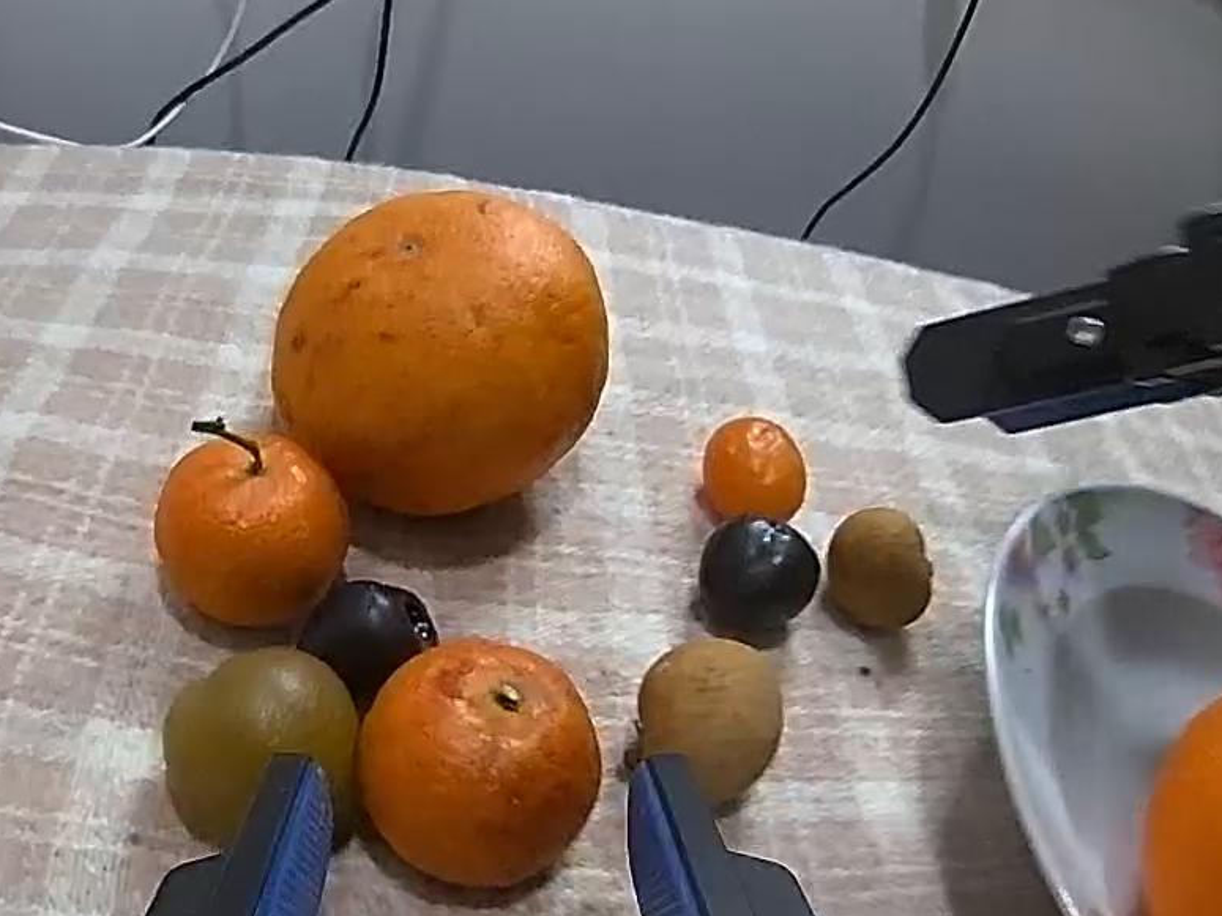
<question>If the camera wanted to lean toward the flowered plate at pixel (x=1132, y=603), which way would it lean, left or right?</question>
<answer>Right.</answer>
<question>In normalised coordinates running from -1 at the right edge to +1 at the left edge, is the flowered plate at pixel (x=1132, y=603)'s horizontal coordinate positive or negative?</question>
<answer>Negative.</answer>
